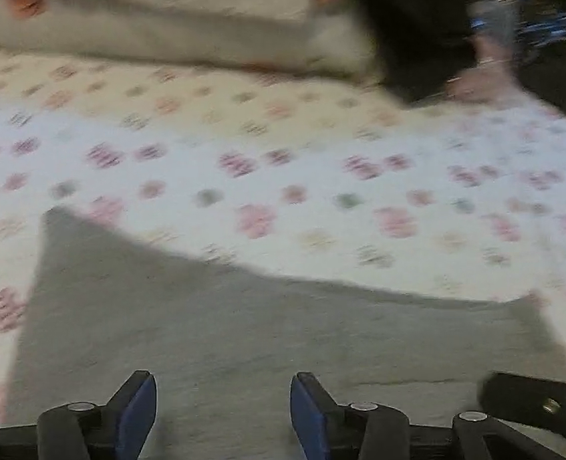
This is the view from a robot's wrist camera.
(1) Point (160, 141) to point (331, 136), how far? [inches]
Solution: I'd say 6.3in.
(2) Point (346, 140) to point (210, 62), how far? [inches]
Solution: I'd say 7.5in.
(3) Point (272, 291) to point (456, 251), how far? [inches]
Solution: I'd say 6.4in.
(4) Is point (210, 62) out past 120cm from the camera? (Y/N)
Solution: N.
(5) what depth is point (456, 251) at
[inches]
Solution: About 14.8in from the camera.
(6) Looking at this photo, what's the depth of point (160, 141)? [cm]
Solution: The camera is 42.3cm from point (160, 141).
